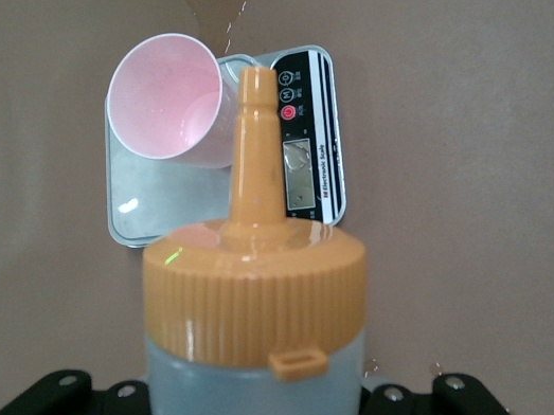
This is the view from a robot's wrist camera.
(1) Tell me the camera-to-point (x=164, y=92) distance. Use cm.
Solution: 28.4 cm.
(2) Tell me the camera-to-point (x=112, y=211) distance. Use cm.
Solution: 34.9 cm.
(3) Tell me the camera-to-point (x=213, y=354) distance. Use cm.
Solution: 7.4 cm.
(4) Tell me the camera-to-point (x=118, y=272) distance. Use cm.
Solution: 38.8 cm.
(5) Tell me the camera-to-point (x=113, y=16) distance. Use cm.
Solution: 41.4 cm.
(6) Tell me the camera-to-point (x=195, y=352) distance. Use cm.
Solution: 7.5 cm.
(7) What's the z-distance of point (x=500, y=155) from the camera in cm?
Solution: 29.3 cm.
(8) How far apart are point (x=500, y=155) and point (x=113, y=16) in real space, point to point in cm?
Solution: 38.1 cm.
